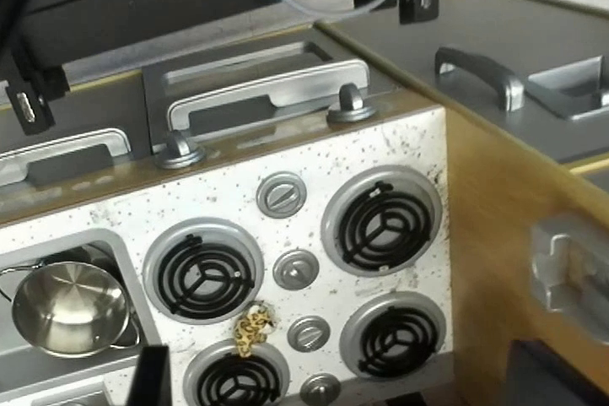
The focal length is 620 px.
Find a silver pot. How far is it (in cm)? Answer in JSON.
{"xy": [69, 304], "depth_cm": 68.7}
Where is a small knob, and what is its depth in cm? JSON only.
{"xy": [354, 110], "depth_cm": 61.3}
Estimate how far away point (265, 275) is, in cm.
67.7
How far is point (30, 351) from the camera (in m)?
0.747
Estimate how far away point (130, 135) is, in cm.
73.8
